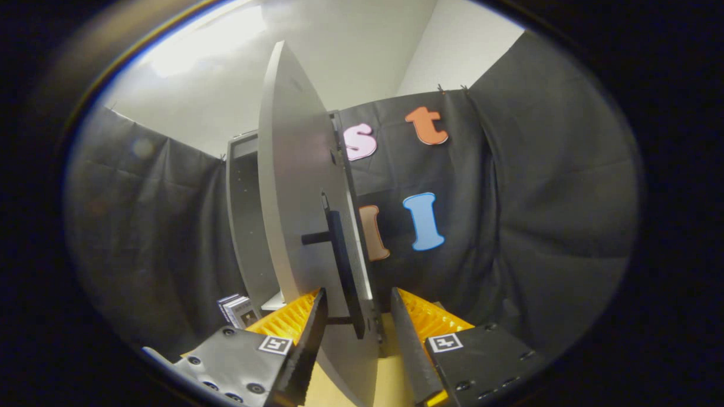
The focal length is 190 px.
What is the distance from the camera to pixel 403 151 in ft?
3.294

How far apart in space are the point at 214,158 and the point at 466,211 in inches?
64.60

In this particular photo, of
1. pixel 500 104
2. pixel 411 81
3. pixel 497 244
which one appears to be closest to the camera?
pixel 500 104

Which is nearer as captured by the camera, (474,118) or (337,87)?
(474,118)

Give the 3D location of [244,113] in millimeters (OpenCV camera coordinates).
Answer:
(-1459, -1321, 1853)

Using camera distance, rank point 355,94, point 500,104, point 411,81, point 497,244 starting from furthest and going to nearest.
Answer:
point 355,94, point 411,81, point 497,244, point 500,104

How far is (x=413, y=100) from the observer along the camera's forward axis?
983 mm

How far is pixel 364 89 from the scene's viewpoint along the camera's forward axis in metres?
2.258

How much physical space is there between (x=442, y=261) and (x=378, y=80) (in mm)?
2561

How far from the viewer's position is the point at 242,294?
94.1 cm

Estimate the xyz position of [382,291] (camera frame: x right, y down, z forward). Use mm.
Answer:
(126, 605, 1042)

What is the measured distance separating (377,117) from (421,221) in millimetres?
739

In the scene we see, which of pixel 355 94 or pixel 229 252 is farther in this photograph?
pixel 355 94

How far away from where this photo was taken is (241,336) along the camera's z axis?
0.056 metres

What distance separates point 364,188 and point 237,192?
678 mm

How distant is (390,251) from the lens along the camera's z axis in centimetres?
103.3

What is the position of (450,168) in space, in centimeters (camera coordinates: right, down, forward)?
(46.7, -21.8, 94.0)

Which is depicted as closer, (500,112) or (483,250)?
(500,112)

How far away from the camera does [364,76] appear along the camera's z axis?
1.981m

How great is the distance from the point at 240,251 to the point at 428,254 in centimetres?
89.6

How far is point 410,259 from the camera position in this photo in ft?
3.296

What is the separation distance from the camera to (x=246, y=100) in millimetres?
1636

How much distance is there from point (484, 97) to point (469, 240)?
930mm
